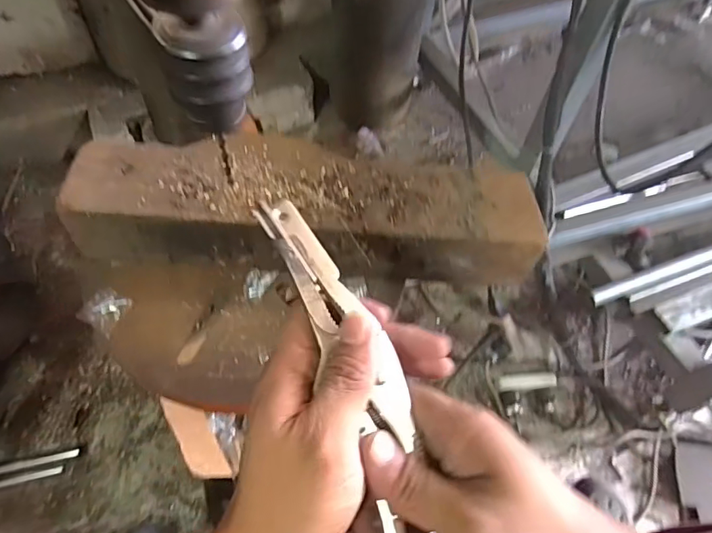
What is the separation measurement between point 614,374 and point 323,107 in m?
0.945

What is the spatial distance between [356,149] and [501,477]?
1163 millimetres

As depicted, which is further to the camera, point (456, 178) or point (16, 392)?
point (16, 392)

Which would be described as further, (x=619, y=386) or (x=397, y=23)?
(x=397, y=23)

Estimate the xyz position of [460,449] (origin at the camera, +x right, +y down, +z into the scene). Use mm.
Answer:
(52, 90, 255)

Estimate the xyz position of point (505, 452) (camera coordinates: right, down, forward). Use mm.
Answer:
(72, 90, 249)

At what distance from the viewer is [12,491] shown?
2.829 feet

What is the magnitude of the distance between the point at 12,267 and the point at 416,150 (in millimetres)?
959

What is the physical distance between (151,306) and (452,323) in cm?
73.9

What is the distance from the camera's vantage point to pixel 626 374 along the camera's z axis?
3.437 ft

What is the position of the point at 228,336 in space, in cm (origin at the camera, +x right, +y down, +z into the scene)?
(-11.6, 6.3, 46.9)

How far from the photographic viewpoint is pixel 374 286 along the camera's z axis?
1.672 ft

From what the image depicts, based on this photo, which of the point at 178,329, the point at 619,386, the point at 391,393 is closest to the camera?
the point at 391,393

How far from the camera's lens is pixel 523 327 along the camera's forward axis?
1096 mm

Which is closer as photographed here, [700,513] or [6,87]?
[700,513]

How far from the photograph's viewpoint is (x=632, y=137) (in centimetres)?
149.5

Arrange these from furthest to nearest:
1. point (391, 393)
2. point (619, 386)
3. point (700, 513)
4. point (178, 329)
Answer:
point (619, 386) > point (700, 513) > point (178, 329) > point (391, 393)

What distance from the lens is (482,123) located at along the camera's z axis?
3.895 feet

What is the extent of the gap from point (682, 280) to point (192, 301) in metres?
0.869

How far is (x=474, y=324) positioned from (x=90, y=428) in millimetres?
767

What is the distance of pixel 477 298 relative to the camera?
1.121 m

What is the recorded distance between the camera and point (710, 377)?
844 millimetres

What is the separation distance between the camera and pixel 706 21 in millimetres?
1751
